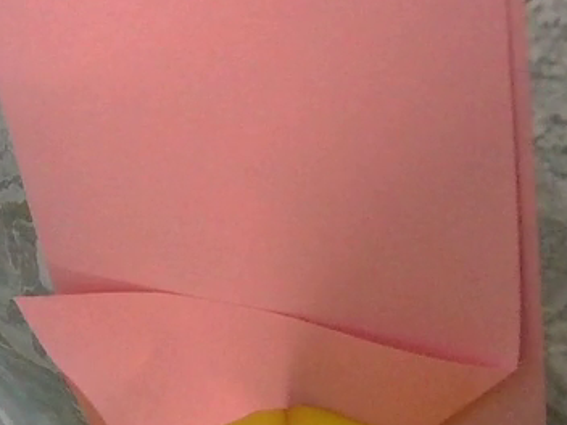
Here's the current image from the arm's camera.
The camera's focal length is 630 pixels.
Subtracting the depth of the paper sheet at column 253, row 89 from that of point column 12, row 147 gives 4.8 centimetres.
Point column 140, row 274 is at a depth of 11.0 centimetres.
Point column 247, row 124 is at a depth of 8.2 centimetres.
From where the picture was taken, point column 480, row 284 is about 6.7 centimetres away.
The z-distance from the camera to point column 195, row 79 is 8.6 centimetres.
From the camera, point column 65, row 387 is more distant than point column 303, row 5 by 7.7 centimetres.
